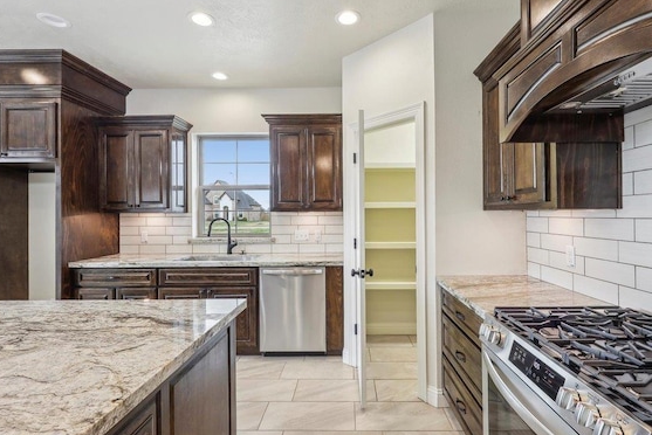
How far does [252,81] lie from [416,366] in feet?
10.9

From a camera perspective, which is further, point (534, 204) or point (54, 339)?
point (534, 204)

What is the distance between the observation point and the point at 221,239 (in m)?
4.31

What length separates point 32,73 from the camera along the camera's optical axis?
3421 mm

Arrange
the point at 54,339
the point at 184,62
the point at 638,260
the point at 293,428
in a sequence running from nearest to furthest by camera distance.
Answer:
1. the point at 54,339
2. the point at 638,260
3. the point at 293,428
4. the point at 184,62

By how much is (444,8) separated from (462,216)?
1.48 metres

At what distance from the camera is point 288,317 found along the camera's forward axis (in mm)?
3588

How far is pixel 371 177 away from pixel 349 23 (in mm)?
1712

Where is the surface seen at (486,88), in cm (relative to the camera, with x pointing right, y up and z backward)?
(109, 88, -248)

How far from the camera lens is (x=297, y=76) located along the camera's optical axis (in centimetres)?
395

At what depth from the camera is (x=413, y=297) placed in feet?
13.8

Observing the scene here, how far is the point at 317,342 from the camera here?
11.8 feet

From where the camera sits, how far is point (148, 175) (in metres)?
3.94

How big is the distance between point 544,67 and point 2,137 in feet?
13.9

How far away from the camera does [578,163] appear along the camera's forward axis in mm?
1746

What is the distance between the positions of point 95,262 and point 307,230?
2.07 metres

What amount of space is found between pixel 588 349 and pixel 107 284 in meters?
3.79

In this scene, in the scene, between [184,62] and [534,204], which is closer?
[534,204]

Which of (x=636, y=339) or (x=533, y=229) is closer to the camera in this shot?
(x=636, y=339)

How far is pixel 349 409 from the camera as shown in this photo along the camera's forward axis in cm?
264

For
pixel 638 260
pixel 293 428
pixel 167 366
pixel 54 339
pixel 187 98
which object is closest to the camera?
pixel 167 366

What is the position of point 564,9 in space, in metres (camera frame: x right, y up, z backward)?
(0.79, 0.69, -1.19)

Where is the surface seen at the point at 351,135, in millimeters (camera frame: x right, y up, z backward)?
(235, 743, -3345)
